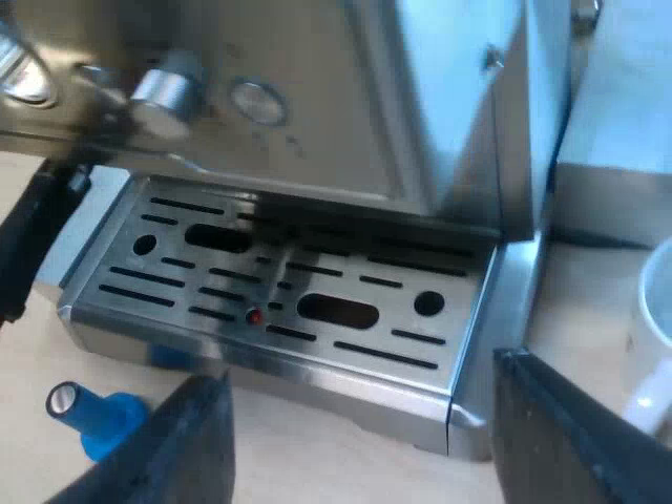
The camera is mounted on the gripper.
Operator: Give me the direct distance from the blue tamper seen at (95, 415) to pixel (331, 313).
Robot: About 16.6 centimeters, straight-line.
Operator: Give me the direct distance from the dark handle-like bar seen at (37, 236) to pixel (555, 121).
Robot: About 30.0 centimeters, straight-line.
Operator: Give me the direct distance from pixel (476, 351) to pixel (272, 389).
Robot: About 13.8 centimeters, straight-line.
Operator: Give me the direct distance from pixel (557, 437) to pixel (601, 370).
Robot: About 33.6 centimeters, straight-line.
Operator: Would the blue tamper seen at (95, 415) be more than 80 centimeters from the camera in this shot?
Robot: no
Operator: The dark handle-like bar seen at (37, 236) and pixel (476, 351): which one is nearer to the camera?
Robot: That would be the dark handle-like bar seen at (37, 236).
